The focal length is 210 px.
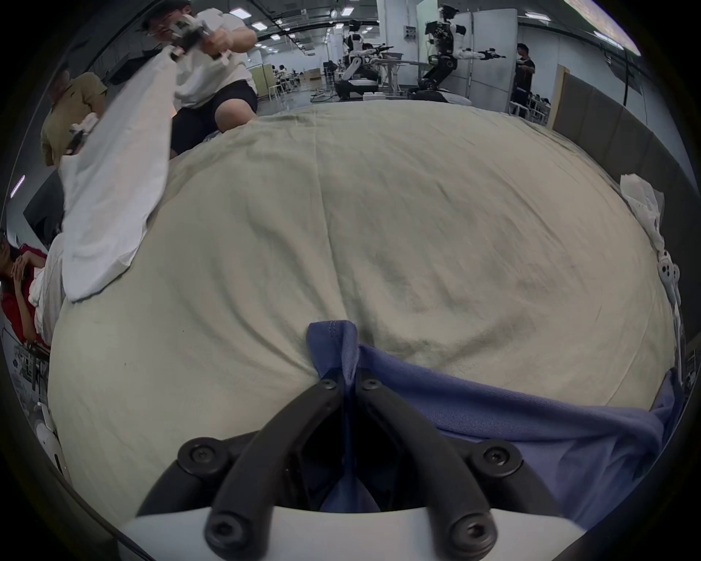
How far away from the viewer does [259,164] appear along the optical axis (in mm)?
252

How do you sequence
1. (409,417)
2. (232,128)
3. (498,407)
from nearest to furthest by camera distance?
(409,417)
(498,407)
(232,128)

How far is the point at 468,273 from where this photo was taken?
0.130m

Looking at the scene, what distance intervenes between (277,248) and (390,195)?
111mm

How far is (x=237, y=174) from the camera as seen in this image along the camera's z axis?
243mm

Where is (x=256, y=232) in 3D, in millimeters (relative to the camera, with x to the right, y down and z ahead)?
(-83, -43, 168)

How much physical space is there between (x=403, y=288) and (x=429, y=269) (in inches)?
0.96

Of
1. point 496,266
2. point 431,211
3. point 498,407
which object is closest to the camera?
point 498,407

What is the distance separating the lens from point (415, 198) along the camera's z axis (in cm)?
17.5

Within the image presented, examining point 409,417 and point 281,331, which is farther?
point 281,331

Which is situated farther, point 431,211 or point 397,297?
point 431,211

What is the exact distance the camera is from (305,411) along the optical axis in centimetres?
6.8

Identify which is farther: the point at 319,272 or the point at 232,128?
the point at 232,128

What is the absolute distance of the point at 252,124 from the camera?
44.3cm

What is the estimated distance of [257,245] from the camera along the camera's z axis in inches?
6.24

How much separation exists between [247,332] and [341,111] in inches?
20.42

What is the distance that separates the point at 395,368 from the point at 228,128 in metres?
0.750

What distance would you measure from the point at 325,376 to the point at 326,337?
0.074 ft

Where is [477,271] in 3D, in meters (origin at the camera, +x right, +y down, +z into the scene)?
(0.089, -0.007, 0.130)

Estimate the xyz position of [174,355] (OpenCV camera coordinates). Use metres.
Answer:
(-0.132, 0.056, 0.111)

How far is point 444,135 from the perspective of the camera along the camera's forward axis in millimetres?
274

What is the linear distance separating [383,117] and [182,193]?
0.412 metres

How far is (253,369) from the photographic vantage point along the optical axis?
10.7cm
